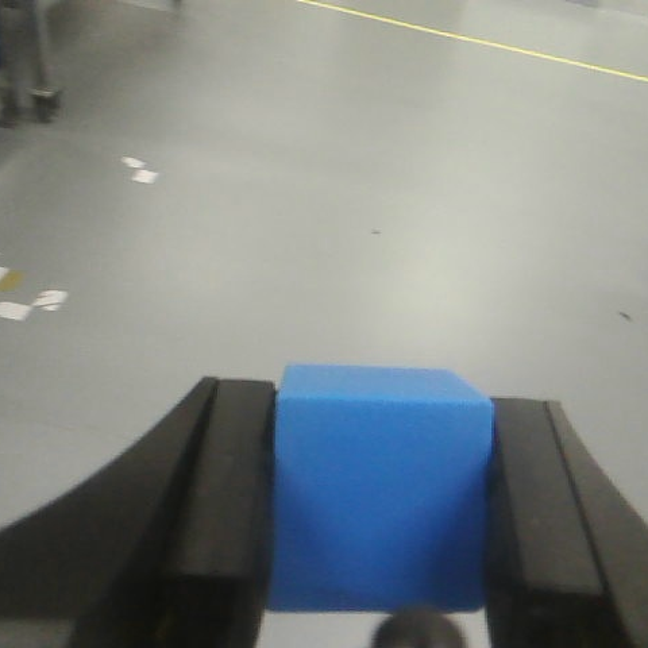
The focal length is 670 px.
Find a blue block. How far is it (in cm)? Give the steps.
Position in the image: (384, 451)
Edge pixels: (377, 608), (386, 368)
Size in the image = sqrt((386 - 377)^2 + (608 - 368)^2) = 240 px
Real size ≈ 4.0 cm
Depth = focal length * real size / size in the image = 670 * 4.0 / 240 = 11.2 cm
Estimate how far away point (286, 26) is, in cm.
306.3
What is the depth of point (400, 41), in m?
3.211
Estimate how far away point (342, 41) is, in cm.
305.5
